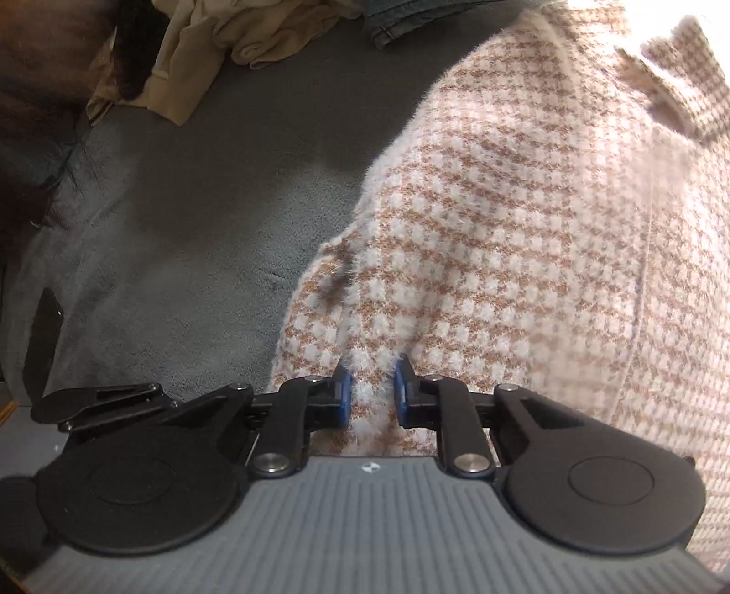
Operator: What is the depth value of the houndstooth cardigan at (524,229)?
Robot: 16.6 centimetres
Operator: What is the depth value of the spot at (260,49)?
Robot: 25.5 centimetres
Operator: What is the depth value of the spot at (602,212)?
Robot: 16.9 centimetres
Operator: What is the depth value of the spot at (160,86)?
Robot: 25.8 centimetres
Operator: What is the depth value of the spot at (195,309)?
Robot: 23.8 centimetres
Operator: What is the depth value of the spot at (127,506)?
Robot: 3.9 centimetres
